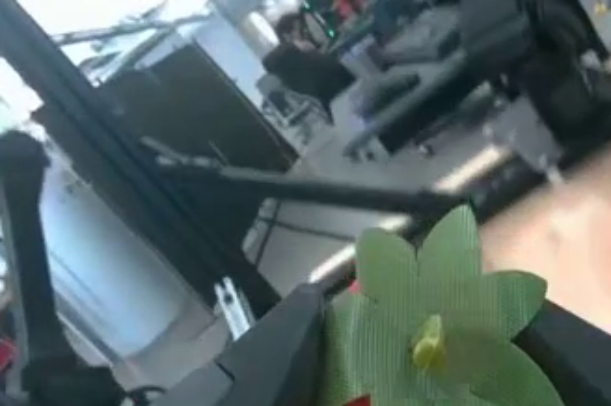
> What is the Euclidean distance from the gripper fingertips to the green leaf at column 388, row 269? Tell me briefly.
The fingertips are 20 mm from the green leaf at column 388, row 269.
